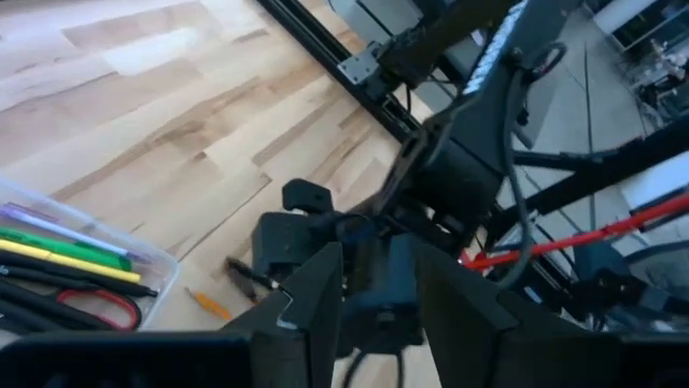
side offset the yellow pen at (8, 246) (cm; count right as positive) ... -30.0
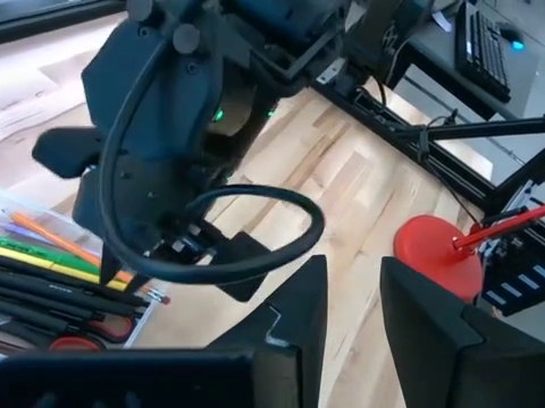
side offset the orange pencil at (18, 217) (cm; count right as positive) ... -31.3
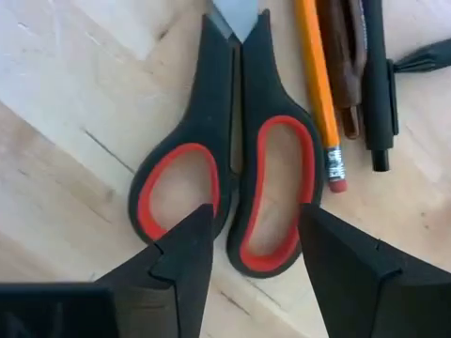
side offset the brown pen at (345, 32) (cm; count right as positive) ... 3.0
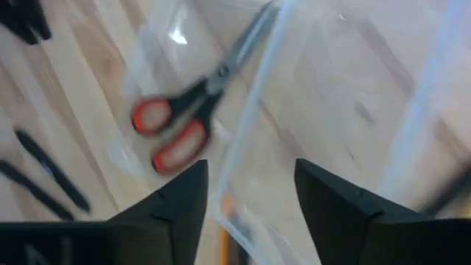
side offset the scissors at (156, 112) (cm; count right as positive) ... -9.3
